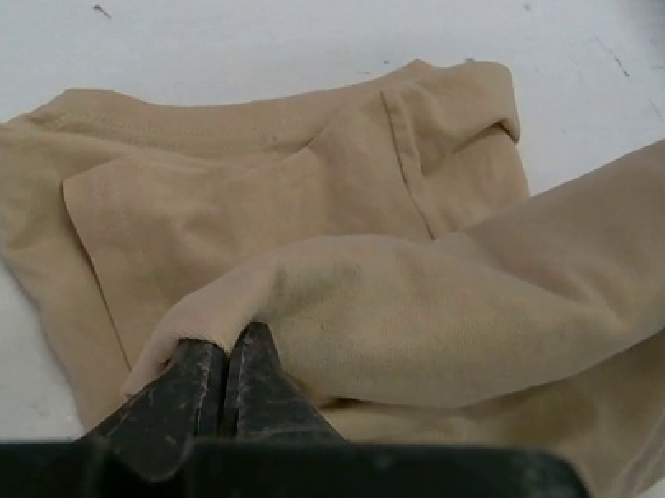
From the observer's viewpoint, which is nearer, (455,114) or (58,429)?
(58,429)

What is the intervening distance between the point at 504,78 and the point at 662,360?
186 mm

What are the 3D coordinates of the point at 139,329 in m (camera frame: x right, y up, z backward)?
(-0.073, -0.031, -0.237)

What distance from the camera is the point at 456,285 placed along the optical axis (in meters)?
0.177

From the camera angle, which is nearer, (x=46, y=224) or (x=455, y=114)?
(x=46, y=224)

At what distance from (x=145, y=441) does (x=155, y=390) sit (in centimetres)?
2.1

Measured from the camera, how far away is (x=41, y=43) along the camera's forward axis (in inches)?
11.34

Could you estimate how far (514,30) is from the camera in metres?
0.409

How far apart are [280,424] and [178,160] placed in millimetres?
209

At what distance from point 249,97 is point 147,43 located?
56mm

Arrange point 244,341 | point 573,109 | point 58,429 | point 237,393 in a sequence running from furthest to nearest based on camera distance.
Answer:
point 573,109 → point 58,429 → point 244,341 → point 237,393

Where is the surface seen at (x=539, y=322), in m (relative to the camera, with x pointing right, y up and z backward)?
(0.054, -0.020, -0.177)

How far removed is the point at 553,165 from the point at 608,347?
20.9 cm

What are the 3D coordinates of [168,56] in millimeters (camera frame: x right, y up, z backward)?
(-80, 94, -310)

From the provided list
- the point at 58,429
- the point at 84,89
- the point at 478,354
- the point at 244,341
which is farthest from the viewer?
the point at 84,89

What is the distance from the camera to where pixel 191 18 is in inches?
12.79

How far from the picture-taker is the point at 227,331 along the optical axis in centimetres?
12.7

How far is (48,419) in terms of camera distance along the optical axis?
22.3cm

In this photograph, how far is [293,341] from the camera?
0.483 feet

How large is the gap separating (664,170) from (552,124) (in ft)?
0.630

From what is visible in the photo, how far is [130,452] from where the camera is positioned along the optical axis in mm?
73

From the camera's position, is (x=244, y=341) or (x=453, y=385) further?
(x=453, y=385)

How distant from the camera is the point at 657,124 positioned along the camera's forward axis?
16.36 inches
